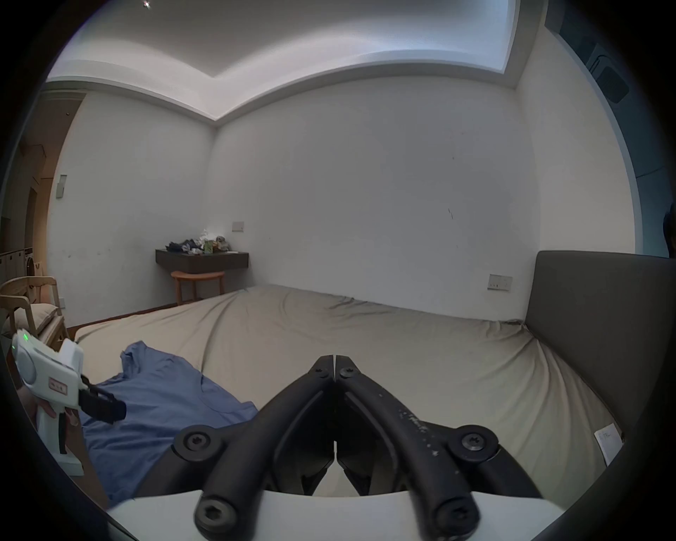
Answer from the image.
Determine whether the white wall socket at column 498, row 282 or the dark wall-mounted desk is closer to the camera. white wall socket
